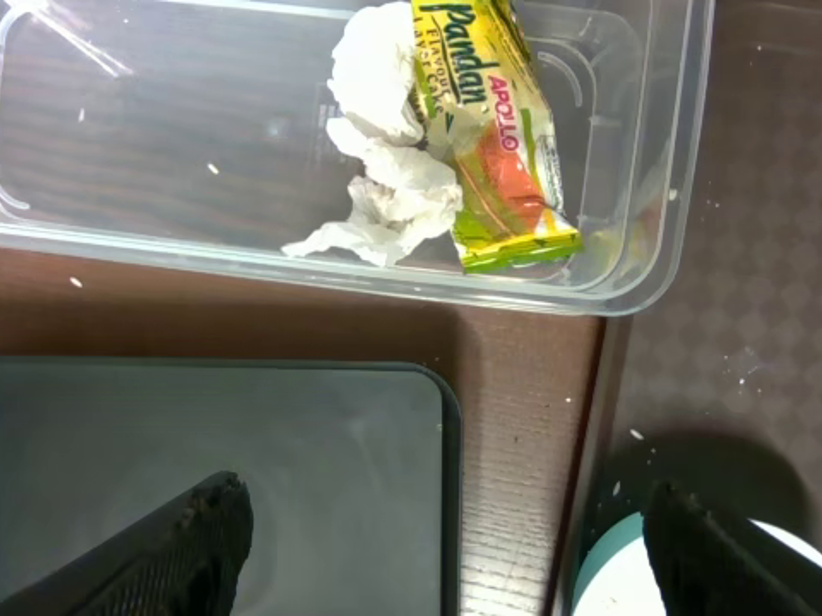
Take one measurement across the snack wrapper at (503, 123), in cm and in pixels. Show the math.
Physical size ~ 5.4 cm
Endpoints: (426, 146), (549, 111)
Size in pixels = sqrt((549 - 426)**2 + (146 - 111)**2) = 128 px
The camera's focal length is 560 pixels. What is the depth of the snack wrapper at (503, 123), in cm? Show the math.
Distance = focal length * physical size / size in pixels = 560 * 5.4 / 128 = 23.6 cm
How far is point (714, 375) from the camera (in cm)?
26.0
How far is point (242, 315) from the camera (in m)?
0.27
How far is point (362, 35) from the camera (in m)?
0.23
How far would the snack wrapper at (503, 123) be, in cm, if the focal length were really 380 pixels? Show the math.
Distance = focal length * physical size / size in pixels = 380 * 5.4 / 128 = 16.0 cm
